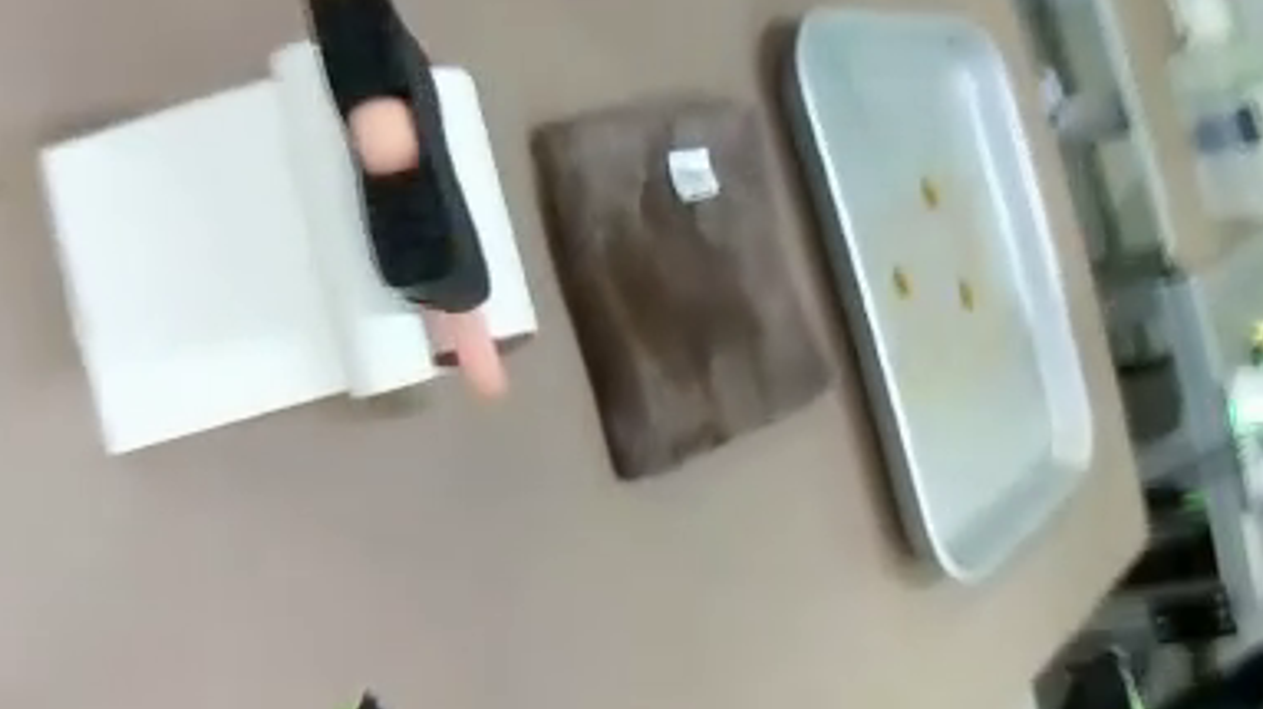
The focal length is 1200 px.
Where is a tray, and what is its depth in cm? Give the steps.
Location: (905, 107)
Endpoints: (876, 16), (1024, 539)
Size in the image = √((1024 - 876)² + (539 - 16)²) = 544 px
Physical size ≈ 35.7 cm
Depth = focal length · physical size / size in the image = 1200 · 35.7 / 544 = 78.8 cm
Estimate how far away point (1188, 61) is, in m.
1.967
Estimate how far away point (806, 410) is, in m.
0.646
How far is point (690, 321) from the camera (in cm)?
57.3
